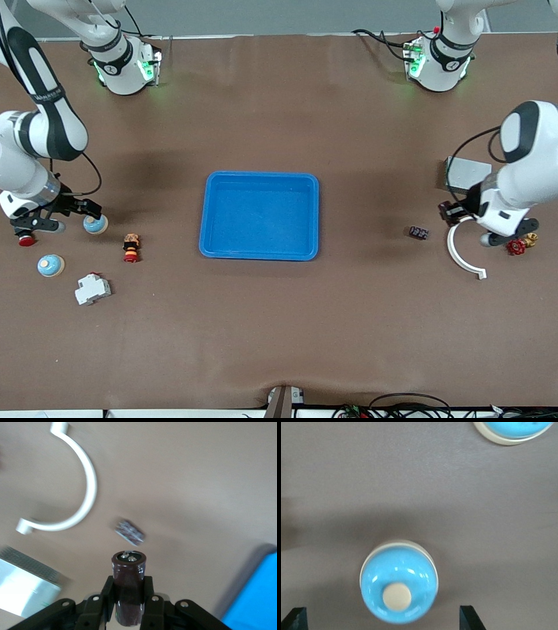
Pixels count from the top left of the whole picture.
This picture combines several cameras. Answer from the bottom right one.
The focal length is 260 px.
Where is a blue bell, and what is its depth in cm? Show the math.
Location: (398, 583)
Endpoints: (398, 541), (398, 623)
Size in the image = 623 - 541 = 82 px
True size ≈ 6.2 cm
Depth = focal length * true size / size in the image = 260 * 6.2 / 82 = 19.7 cm
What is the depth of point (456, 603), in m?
0.22
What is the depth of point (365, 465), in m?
0.21
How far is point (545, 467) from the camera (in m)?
0.20
